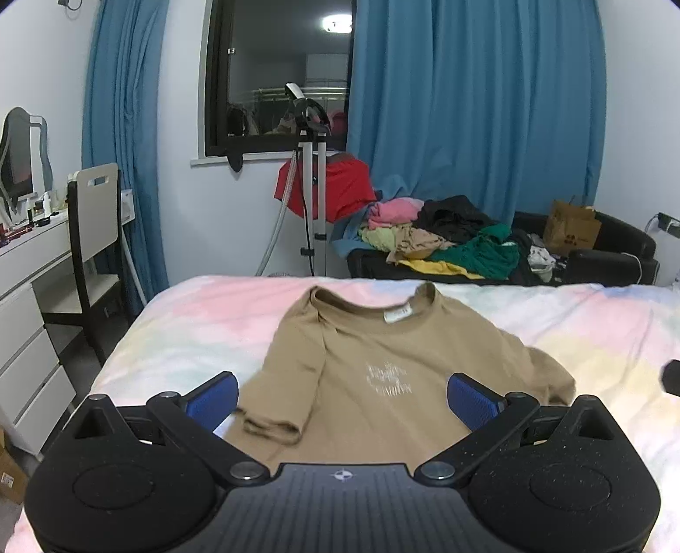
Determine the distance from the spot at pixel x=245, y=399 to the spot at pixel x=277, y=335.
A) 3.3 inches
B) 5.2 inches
B
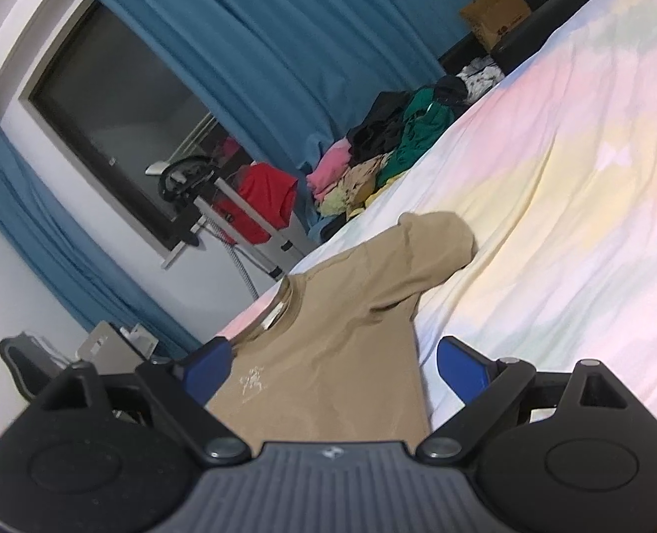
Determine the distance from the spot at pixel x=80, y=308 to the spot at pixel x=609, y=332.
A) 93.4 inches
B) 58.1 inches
A
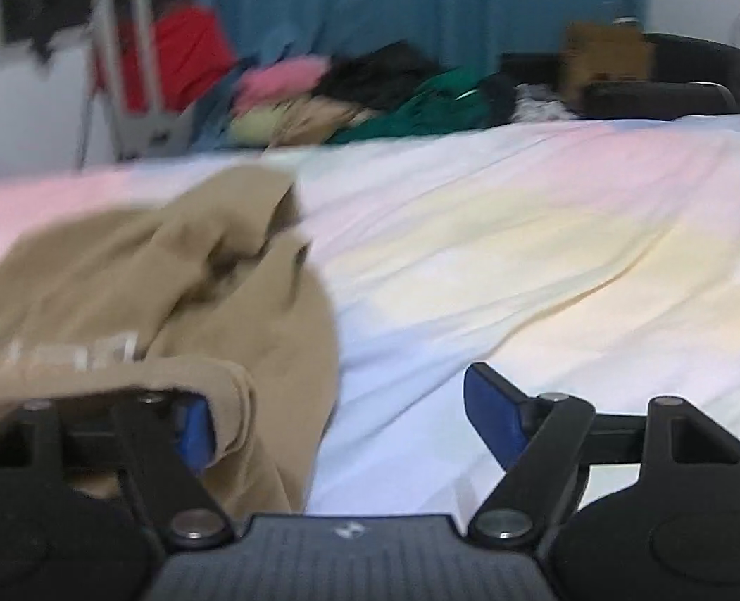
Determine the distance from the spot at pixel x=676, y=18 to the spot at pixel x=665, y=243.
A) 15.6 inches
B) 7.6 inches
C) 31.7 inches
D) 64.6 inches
D
